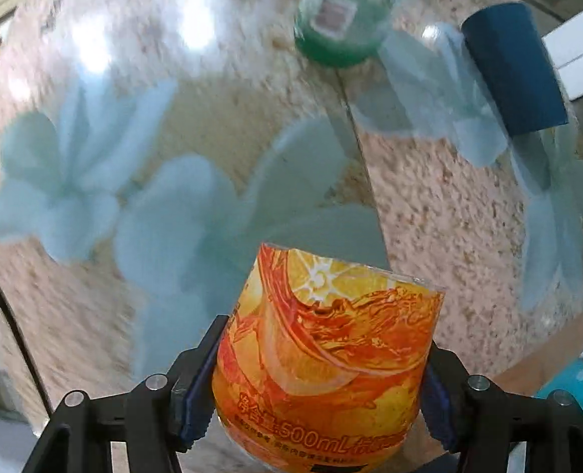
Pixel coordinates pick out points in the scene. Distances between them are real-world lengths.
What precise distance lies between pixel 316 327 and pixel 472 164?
220mm

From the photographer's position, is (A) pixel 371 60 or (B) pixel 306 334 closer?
(B) pixel 306 334

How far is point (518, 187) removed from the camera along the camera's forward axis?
0.22m

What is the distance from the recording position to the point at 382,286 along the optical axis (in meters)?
0.06

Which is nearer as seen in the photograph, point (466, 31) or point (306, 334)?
point (306, 334)

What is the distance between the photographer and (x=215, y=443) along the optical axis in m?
0.18

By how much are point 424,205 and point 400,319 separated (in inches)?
6.45

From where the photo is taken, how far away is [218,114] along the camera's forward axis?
19.1 centimetres

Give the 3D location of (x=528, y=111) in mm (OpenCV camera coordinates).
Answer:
(194, -107, 184)

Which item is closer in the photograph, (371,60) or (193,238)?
(193,238)

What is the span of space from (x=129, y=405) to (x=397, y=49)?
0.28 meters

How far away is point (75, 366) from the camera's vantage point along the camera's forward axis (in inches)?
6.66

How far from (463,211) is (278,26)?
20.4cm

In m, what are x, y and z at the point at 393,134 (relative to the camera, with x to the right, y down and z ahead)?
(0.072, -0.074, 0.205)

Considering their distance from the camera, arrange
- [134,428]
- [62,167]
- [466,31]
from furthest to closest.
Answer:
[466,31]
[62,167]
[134,428]

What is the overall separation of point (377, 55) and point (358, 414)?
9.56 inches

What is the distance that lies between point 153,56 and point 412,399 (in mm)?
254

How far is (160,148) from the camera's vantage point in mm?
185

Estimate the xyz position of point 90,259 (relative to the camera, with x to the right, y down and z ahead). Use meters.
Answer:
(-0.137, 0.014, 0.176)

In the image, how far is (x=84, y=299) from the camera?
17.4 cm

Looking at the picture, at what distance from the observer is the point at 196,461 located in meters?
0.18

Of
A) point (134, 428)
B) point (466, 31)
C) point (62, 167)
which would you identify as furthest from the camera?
point (466, 31)

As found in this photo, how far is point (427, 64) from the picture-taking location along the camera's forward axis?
0.700 ft
